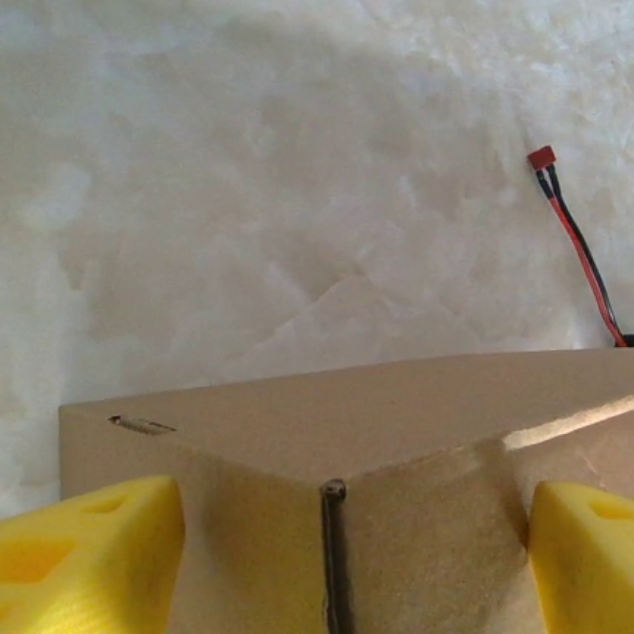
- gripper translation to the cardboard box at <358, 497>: Right by 0.0 centimeters, then up by 1.7 centimeters, then back by 1.4 centimeters.
